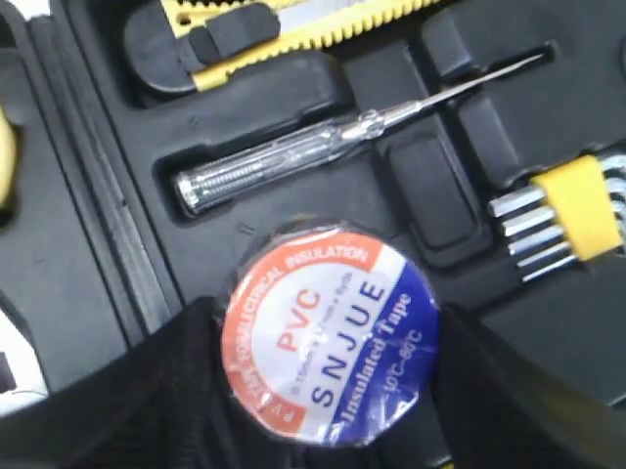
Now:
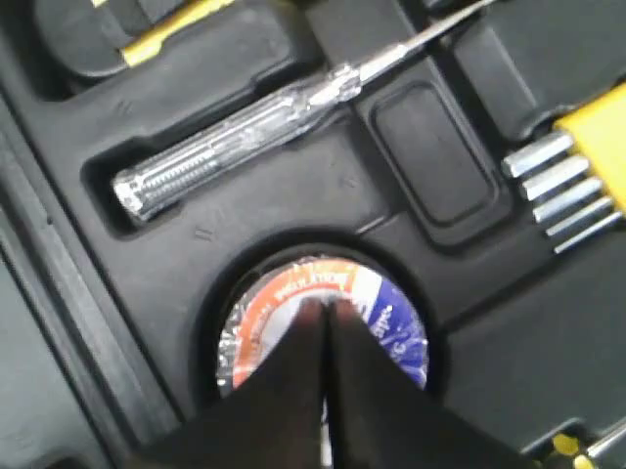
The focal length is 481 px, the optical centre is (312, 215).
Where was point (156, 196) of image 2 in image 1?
[211, 195]
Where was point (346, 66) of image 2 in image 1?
[374, 113]
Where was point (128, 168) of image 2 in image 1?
[190, 169]
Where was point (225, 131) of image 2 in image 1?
[272, 150]
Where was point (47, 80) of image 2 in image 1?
[131, 90]
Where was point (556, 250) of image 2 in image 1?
[523, 279]
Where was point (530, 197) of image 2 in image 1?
[507, 235]
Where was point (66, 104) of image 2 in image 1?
[146, 111]
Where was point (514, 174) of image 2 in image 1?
[496, 214]
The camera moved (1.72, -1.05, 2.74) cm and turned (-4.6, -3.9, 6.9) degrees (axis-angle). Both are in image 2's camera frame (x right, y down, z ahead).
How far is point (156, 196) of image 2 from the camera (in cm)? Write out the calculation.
Same point in image 1: (211, 195)
Lens distortion: small
Corrected for the turn = (211, 195) rotated by (4.6, 3.9, -6.9) degrees = (240, 167)
Parallax in x = 240 - 156 = 84 px
Pixels from centre = 240 - 312 = -72 px
Depth = (focal length × move right - pixels from centre × move ahead) / parallax = (481 × 1.72 - (-72) × 2.74) / 84 = (827.32 - (-197.28)) / 84 = 1024.6 / 84 = 12.2 cm
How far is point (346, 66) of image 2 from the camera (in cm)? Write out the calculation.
Same point in image 1: (374, 113)
Lens distortion: small
Corrected for the turn = (374, 113) rotated by (4.6, 3.9, -6.9) degrees = (394, 62)
Parallax in x = 394 - 346 = 48 px
Pixels from centre = 394 - 312 = 82 px
Depth = (focal length × move right - pixels from centre × move ahead) / parallax = (481 × 1.72 - 82 × 2.74) / 48 = (827.32 - 224.68) / 48 = 602.64 / 48 = 12.6 cm
